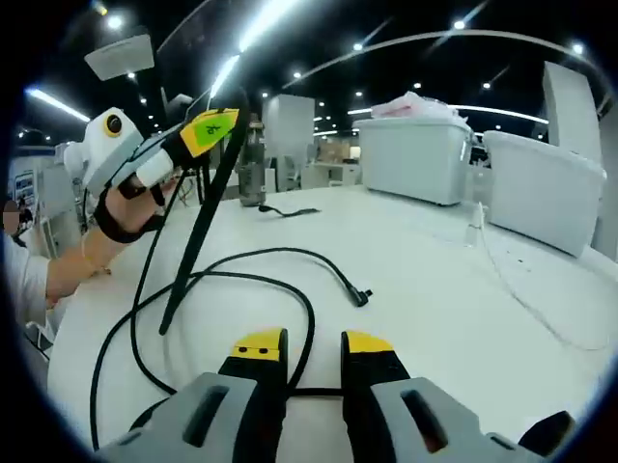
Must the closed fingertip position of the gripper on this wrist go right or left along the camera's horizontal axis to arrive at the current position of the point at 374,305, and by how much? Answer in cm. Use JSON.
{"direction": "right", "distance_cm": 3.7}

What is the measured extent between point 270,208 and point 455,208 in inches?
22.13

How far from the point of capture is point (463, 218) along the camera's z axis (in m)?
0.449

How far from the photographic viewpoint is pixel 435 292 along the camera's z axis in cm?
17.7

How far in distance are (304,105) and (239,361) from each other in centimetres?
578.4

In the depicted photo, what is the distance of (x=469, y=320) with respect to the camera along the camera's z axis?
0.132 metres

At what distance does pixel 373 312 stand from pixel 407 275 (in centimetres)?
7.8

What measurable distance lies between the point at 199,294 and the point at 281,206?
0.366 metres

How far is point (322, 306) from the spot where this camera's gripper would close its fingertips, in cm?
4.2

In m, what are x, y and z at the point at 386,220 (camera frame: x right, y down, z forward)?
(0.140, -0.024, 0.410)

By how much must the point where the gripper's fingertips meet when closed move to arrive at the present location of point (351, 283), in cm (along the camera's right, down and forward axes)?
(2.2, -0.3, 7.3)

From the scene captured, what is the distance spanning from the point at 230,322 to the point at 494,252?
1.296 ft

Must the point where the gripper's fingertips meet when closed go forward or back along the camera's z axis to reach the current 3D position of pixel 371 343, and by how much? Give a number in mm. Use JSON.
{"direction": "back", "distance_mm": 42}

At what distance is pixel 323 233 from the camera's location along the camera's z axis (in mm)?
333

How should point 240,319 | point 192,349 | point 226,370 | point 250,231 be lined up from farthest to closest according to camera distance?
point 250,231 > point 240,319 > point 192,349 > point 226,370

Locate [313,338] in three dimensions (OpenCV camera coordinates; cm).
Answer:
(-0.4, 7.7, 13.3)

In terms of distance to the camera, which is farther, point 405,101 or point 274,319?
point 405,101

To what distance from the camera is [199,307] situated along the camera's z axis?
0.154 m

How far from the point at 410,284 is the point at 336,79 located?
498.4 cm

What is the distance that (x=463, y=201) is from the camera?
71.4cm

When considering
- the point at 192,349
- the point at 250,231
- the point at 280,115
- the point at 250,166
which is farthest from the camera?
the point at 280,115

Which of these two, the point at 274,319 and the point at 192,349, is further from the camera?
the point at 274,319

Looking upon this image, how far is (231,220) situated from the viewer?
399 millimetres

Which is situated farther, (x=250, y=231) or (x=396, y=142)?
(x=396, y=142)

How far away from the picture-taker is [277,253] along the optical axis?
26.3 cm

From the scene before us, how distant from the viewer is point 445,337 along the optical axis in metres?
0.122

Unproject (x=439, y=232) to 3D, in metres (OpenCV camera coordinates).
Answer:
(0.230, 0.002, 0.343)
